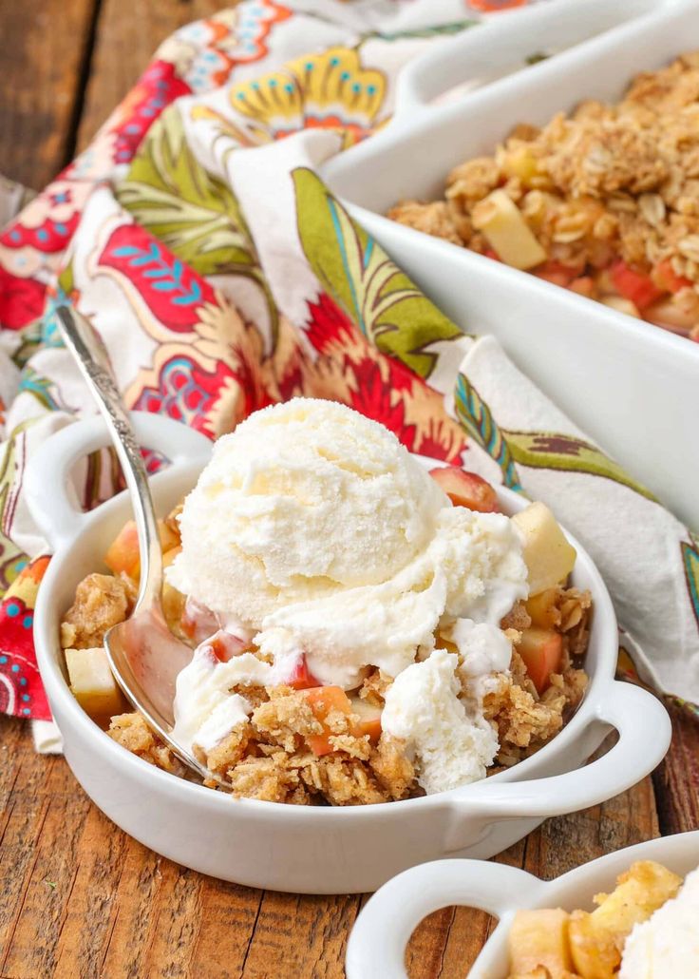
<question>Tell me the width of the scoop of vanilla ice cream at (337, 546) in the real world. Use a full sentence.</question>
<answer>A gripper closing on the scoop of vanilla ice cream at (337, 546) needs an opening of about 8.4 centimetres.</answer>
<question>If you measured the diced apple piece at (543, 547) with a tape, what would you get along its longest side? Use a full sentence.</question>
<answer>The longest visible dimension of the diced apple piece at (543, 547) is 2.1 centimetres.</answer>
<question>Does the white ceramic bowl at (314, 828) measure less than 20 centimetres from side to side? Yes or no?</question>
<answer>Yes</answer>
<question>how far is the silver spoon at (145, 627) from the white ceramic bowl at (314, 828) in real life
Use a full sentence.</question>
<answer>The estimated distance from the silver spoon at (145, 627) to the white ceramic bowl at (314, 828) is 7.7 centimetres.</answer>
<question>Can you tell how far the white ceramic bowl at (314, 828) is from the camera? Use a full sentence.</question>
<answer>The camera sees the white ceramic bowl at (314, 828) at a depth of 41.6 centimetres.</answer>
